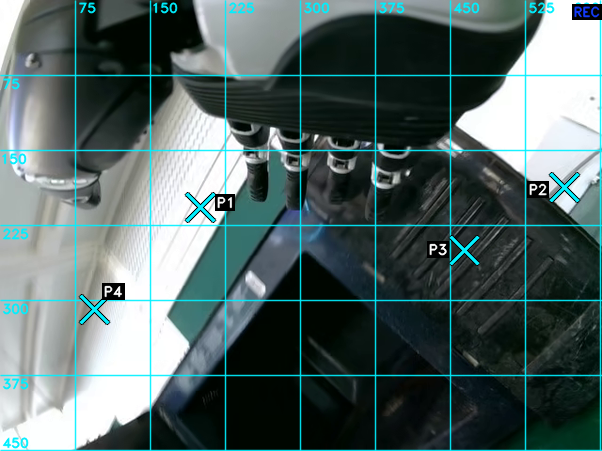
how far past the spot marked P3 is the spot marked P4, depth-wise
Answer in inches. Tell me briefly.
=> It's 30.3 in farther away.
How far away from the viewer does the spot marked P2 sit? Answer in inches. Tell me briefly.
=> About 18.1 in from the camera.
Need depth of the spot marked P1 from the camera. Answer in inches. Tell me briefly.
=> 29.9 in, roughly.
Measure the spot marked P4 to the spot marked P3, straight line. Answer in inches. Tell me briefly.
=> 45.3 in or so.
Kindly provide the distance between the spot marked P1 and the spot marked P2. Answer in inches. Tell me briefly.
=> Best guess: 27.8 in.
